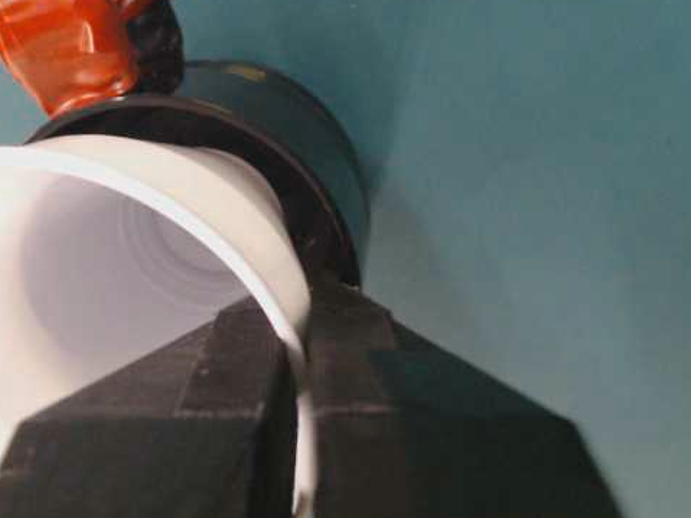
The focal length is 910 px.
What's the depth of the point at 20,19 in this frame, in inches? around 5.7 in
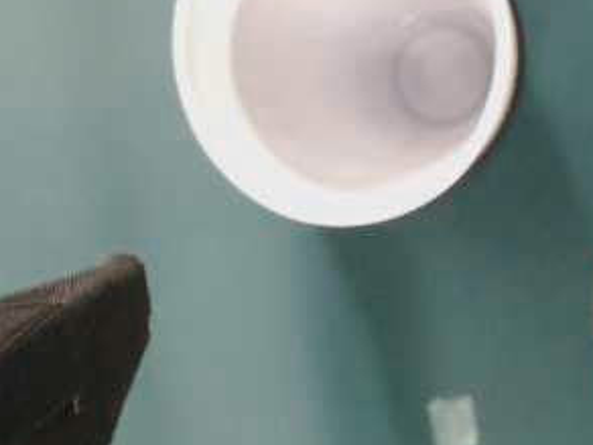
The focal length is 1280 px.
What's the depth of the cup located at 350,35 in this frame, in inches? around 12.8 in
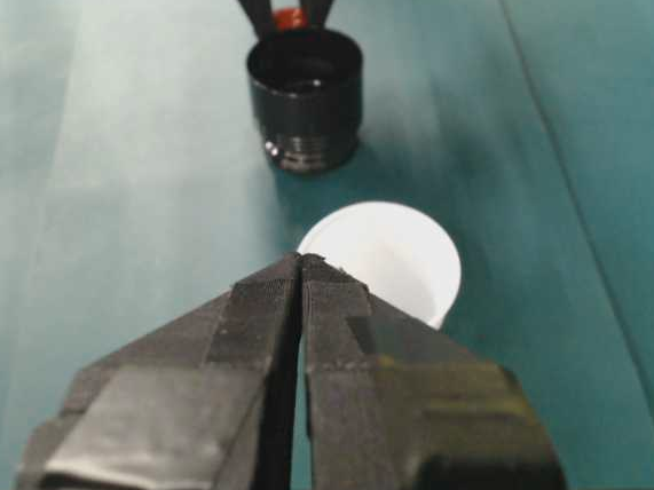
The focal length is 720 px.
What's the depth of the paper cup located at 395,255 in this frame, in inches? around 14.4 in
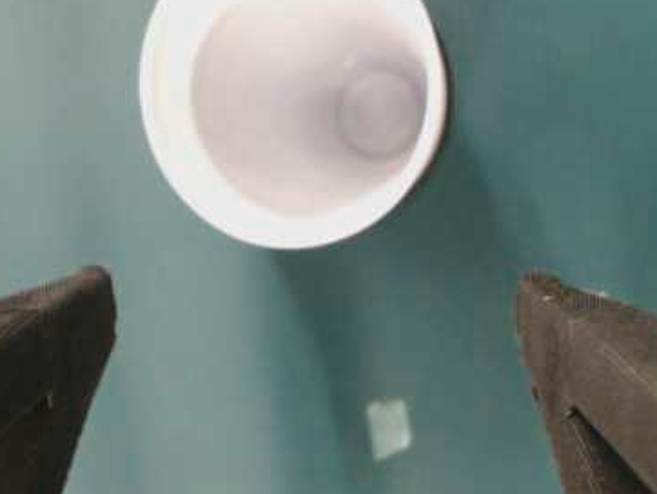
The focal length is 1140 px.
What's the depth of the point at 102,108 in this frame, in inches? around 14.5 in
